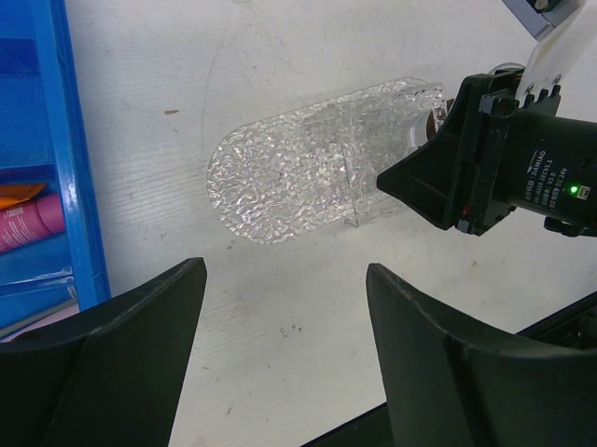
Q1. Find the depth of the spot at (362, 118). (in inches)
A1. 15.2

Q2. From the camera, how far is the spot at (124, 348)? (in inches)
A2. 3.3

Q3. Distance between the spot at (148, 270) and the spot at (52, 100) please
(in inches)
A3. 6.0

